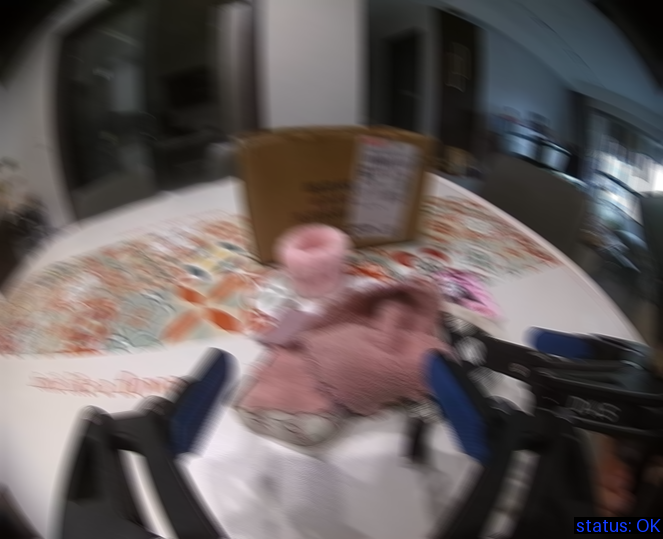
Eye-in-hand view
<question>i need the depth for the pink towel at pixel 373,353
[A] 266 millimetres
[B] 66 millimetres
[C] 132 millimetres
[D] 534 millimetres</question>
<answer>C</answer>
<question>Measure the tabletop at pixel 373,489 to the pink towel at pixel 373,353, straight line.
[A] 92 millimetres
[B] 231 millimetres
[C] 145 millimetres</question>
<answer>A</answer>
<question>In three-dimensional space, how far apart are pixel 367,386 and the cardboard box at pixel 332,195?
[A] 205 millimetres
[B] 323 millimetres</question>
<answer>A</answer>
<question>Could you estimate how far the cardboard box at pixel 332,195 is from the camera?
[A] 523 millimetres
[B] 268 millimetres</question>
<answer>B</answer>
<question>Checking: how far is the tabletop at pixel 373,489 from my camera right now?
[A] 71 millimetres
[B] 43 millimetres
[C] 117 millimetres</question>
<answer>C</answer>
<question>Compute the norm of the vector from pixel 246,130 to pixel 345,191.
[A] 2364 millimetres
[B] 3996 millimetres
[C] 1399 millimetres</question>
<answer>C</answer>
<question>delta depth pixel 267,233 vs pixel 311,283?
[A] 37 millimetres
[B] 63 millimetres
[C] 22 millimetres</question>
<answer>A</answer>
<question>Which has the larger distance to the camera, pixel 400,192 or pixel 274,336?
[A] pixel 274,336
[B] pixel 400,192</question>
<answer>B</answer>
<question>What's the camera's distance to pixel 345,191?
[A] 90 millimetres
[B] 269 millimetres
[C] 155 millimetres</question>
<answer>B</answer>
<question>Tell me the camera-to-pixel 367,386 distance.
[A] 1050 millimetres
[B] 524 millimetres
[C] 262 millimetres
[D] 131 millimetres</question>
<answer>D</answer>
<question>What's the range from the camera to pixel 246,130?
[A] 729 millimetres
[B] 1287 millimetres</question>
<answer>B</answer>
